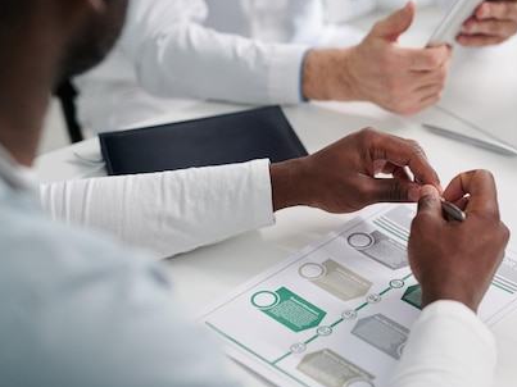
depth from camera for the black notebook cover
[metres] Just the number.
1.26
